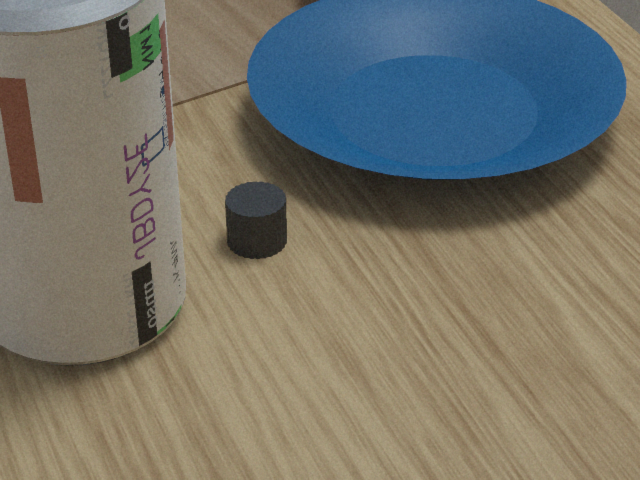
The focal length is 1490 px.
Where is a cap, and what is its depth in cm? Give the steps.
Position in the image: (256, 220)
Edge pixels: (256, 182), (256, 258)
Span in the image = 258 − 182 = 76 px
True span ≈ 2.6 cm
Distance from the camera = focal length × true span / span in the image = 1490 × 2.6 / 76 = 51.0 cm
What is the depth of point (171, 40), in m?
0.609
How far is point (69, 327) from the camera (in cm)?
44.0
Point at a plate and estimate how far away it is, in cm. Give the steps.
Position in the image: (437, 84)
Edge pixels: (249, 90), (625, 90)
Span in the image = 625 − 249 = 376 px
True span ≈ 13.7 cm
Distance from the camera = focal length × true span / span in the image = 1490 × 13.7 / 376 = 54.3 cm
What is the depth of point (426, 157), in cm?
53.6
